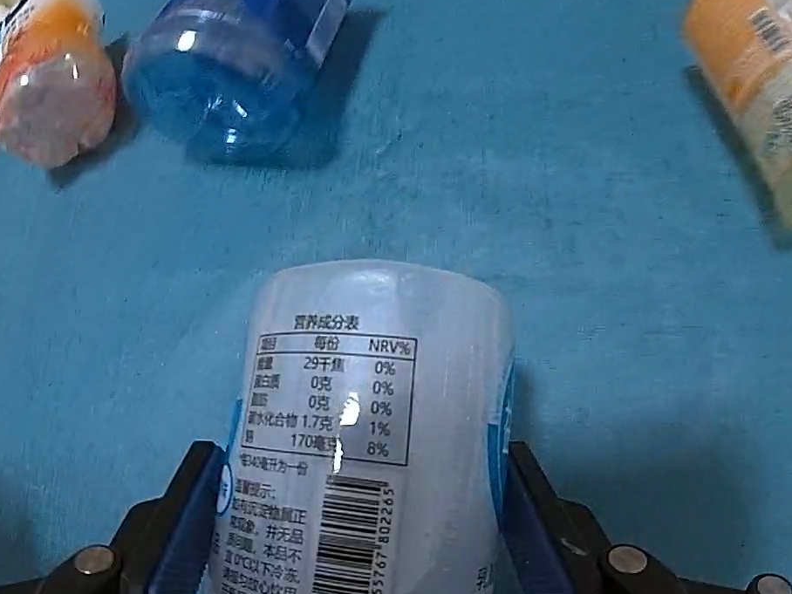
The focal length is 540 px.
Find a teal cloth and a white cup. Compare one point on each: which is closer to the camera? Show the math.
Teal cloth: at (516, 123), depth ≈ 17.0 cm
White cup: at (356, 540), depth ≈ 8.4 cm
Compare the depths: 8.4 < 17.0
Closer: white cup
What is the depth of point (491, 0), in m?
0.190
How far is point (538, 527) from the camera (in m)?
0.083
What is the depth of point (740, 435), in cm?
12.4
